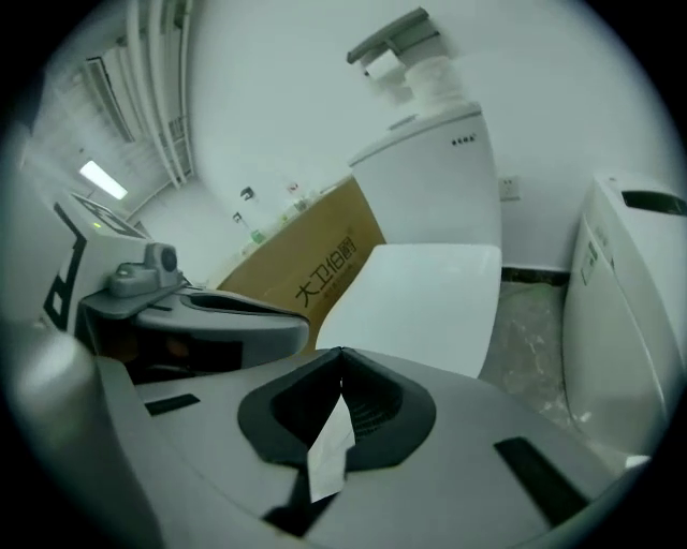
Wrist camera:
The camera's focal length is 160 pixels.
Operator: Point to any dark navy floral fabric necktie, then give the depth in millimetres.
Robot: I don't see the dark navy floral fabric necktie anywhere in the frame.
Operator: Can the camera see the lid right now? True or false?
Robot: True.
